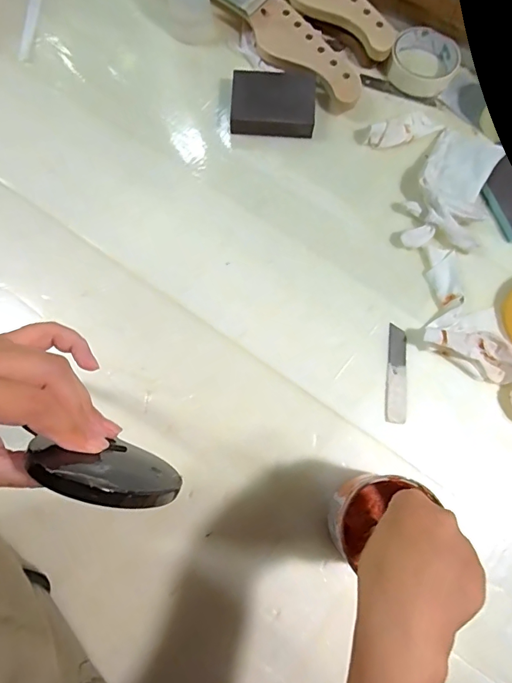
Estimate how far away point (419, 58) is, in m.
0.523
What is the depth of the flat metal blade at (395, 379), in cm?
44.5
